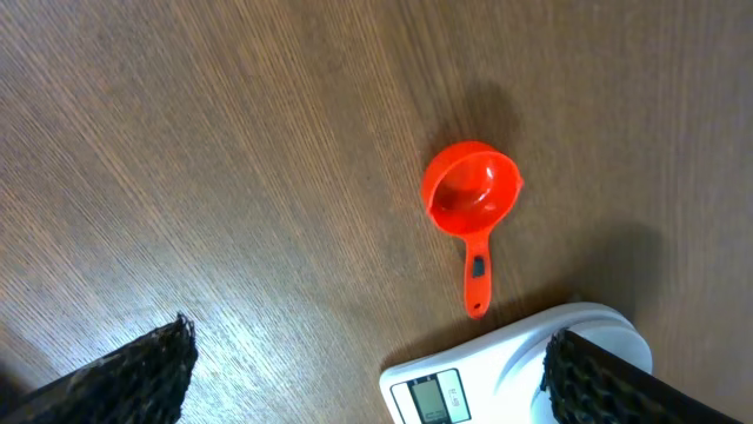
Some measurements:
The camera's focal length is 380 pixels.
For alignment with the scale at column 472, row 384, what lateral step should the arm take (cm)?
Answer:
Right by 7.7cm
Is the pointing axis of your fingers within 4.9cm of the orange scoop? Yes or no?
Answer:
No
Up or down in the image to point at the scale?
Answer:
Down
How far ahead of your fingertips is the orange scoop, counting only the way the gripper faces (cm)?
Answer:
16.6cm
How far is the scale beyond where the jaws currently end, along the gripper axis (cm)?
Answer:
14.2cm
